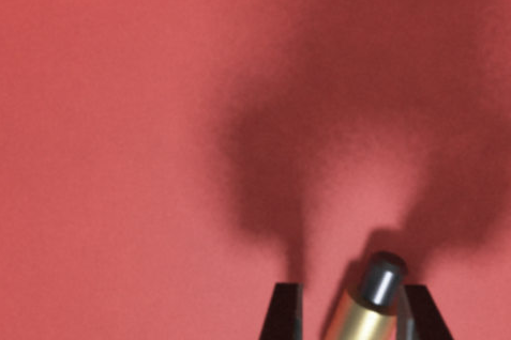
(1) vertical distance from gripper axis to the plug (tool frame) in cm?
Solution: Up: 0.1 centimeters
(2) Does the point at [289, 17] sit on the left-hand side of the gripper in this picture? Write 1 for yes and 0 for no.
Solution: 1
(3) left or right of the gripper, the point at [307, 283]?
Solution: Left
